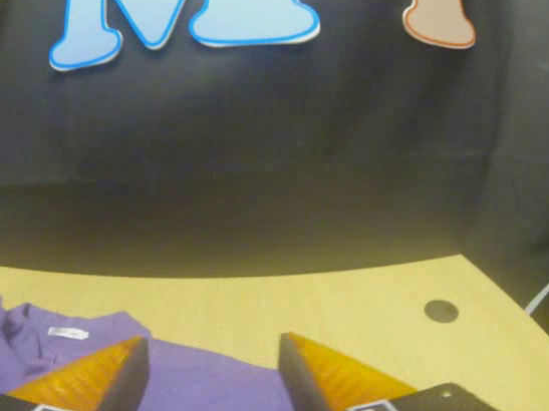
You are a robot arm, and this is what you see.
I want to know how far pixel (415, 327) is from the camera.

34.0 centimeters.

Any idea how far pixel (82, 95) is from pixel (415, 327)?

51.6 centimeters.

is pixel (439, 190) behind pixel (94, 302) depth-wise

Yes.

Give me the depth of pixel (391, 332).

33.5 centimeters.

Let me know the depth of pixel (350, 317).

36.3 centimeters.

